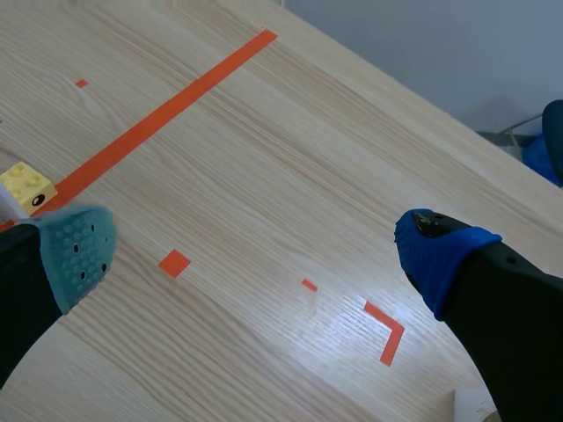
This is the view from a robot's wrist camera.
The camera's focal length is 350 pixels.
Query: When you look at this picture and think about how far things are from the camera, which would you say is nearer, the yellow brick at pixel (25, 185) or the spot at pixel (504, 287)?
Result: spot at pixel (504, 287)
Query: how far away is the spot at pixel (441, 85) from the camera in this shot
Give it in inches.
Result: 52
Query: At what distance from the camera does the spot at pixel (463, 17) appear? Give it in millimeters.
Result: 1088
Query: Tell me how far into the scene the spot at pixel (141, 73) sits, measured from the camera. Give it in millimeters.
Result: 378
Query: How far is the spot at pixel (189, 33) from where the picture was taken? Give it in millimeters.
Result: 424
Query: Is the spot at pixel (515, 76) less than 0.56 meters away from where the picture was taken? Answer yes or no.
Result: no
